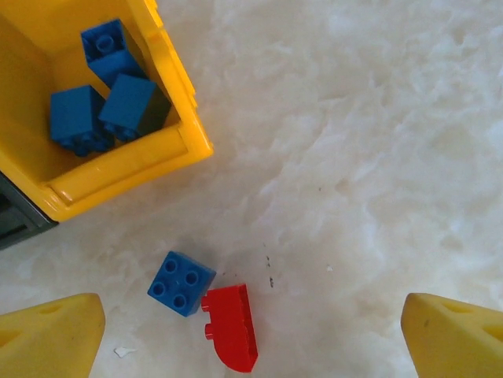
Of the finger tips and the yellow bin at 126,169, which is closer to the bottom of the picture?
The finger tips are closer to the bottom edge than the yellow bin at 126,169.
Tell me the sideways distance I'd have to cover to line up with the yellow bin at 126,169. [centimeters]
Should be 8.3 centimeters to the left.
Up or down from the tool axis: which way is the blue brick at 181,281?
The gripper should go down.
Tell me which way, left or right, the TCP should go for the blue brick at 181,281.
My answer: left.
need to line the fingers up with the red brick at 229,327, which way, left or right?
My answer: left.
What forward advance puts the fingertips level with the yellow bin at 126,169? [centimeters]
Approx. 12.2 centimeters.
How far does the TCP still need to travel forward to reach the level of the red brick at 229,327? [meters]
0.058 meters forward.
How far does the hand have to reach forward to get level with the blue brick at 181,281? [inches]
About 3.4 inches.
